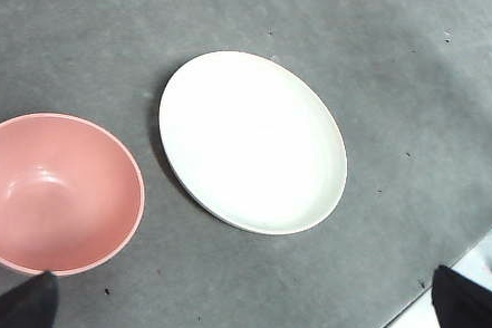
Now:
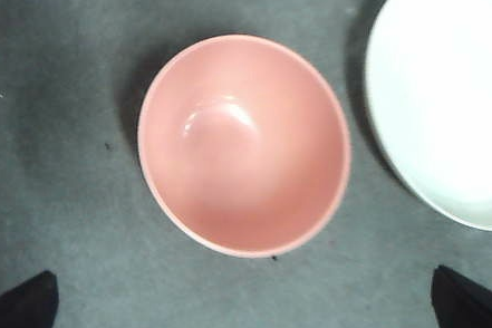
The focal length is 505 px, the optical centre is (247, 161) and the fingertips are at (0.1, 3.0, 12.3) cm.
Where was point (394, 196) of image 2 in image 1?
[208, 226]
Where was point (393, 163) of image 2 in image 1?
[200, 200]
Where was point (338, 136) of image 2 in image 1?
[135, 179]
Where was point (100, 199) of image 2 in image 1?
out of view
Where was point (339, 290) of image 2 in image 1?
[171, 309]
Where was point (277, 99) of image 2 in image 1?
[84, 161]
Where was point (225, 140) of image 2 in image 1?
[44, 199]
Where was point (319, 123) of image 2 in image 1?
[120, 173]
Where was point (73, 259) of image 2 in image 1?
out of view
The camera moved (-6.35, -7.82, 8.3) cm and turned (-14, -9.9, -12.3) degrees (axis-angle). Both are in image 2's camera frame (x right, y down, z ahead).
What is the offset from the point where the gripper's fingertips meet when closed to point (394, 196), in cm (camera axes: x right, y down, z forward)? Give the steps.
Match in image 1: (208, 226)
Lens distortion: small
Corrected for the turn = (208, 226) rotated by (14, 9.9, 12.3) degrees = (296, 102)
Parallax in x = 296 - 394 = -98 px
Pixels from centre = 296 - 247 = 49 px
Depth = (focal length * move right - pixels from centre * move ahead) / parallax = (505 * (-6.35) - 49 * 8.3) / (-98) = (-3206.75 - 406.7) / (-98) = -3613.45 / (-98) = 36.9 cm
Right of the camera = (x - centre x) * depth / focal length = (394 - 247) * 36.9 / 505 = 10.7 cm
Down from the camera = (y - centre y) * depth / focal length = (196 - 161) * 36.9 / 505 = 2.6 cm
From the fingertips = (right, down, depth) - fingertips = (10.7, 2.6, 36.9) - (0.1, 3.0, 12.3) = (10.6, -0.4, 24.6) cm
Between the fingers? no
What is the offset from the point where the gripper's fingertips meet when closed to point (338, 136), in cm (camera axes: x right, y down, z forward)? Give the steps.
Match in image 1: (135, 179)
Lens distortion: small
Corrected for the turn = (135, 179) rotated by (14, 9.9, 12.3) degrees = (234, 40)
Parallax in x = 234 - 338 = -104 px
Pixels from centre = 234 - 247 = -13 px
Depth = (focal length * move right - pixels from centre * move ahead) / parallax = (505 * (-6.35) - (-13) * 8.3) / (-104) = (-3206.75 - (-107.9)) / (-104) = -3098.85 / (-104) = 29.8 cm
Right of the camera = (x - centre x) * depth / focal length = (338 - 247) * 29.8 / 505 = 5.4 cm
Down from the camera = (y - centre y) * depth / focal length = (136 - 161) * 29.8 / 505 = -1.5 cm
From the fingertips = (right, down, depth) - fingertips = (5.4, -1.5, 29.8) - (0.1, 3.0, 12.3) = (5.3, -4.5, 17.5) cm
Between the fingers? no
